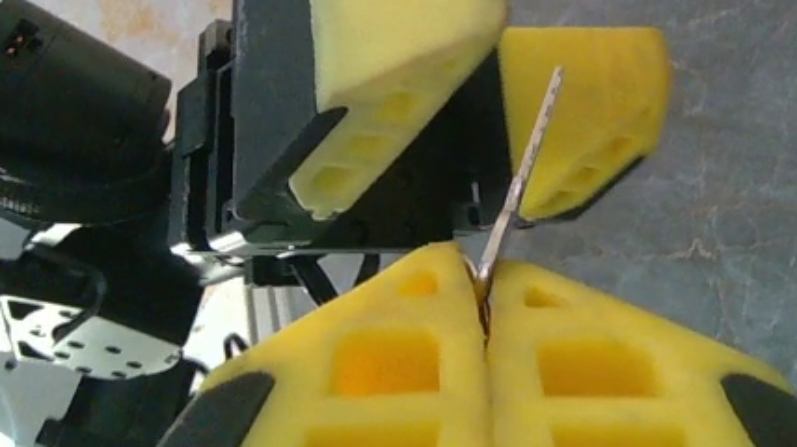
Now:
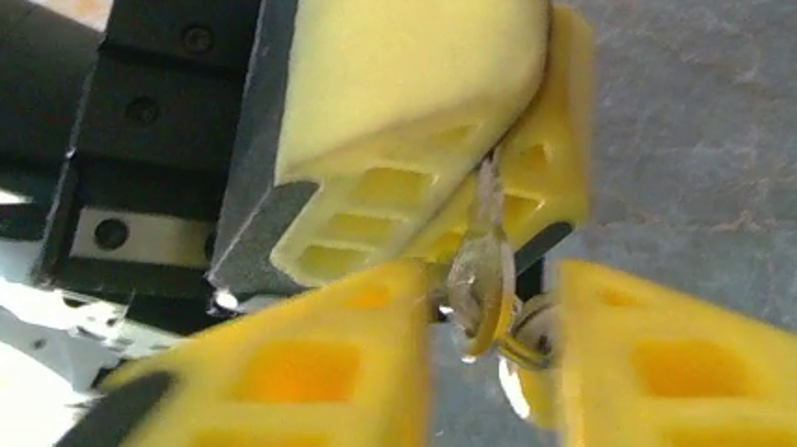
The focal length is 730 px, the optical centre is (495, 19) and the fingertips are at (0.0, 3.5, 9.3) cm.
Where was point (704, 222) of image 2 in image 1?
[659, 251]
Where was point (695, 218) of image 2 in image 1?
[650, 248]
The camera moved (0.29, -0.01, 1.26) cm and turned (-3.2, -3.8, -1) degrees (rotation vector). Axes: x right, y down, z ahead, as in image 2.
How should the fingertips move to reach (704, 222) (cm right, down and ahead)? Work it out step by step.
In image 1: (659, 251)
Lens distortion: small
With the camera's turn undone = (659, 251) rotated by (3.2, 3.8, 1) degrees = (704, 214)
Parallax in y = 214 - 222 = -8 px, too small to triangulate
Estimated depth ≈ 30.0 cm
Right of the camera = (x - centre x) × depth / focal length = (704 - 495) × 30.0 / 730 = 8.6 cm
Down from the camera = (y - centre y) × depth / focal length = (222 - 19) × 30.0 / 730 = 8.3 cm
Offset = (right, down, depth) - fingertips = (8.6, 8.3, 30.0) - (0.0, 3.5, 9.3) = (8.6, 4.8, 20.7) cm
If I closed now, would that point be between the fingertips? no
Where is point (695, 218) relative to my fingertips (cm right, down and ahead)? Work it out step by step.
In image 1: (650, 248)
Lens distortion: small
With the camera's turn undone = (650, 248) rotated by (3.2, 3.8, 1) degrees = (695, 210)
Parallax in y = 210 - 218 = -8 px, too small to triangulate
Estimated depth ≈ 30.5 cm
Right of the camera = (x - centre x) × depth / focal length = (695 - 495) × 30.5 / 730 = 8.4 cm
Down from the camera = (y - centre y) × depth / focal length = (218 - 19) × 30.5 / 730 = 8.3 cm
Offset = (right, down, depth) - fingertips = (8.4, 8.3, 30.5) - (0.0, 3.5, 9.3) = (8.4, 4.8, 21.2) cm
If I closed now, would that point be between the fingertips? no
